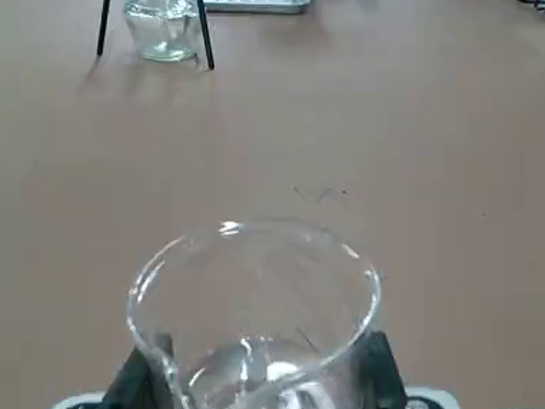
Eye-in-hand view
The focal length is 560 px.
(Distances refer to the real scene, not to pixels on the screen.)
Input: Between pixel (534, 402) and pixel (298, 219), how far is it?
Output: I'd say 146 mm.
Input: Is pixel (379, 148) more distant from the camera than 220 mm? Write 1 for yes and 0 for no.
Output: 1
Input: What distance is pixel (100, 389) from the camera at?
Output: I'd say 211 mm.
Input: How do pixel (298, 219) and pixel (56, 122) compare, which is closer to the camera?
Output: It's pixel (298, 219).
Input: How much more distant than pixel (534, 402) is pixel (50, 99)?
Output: The gap is 229 mm.
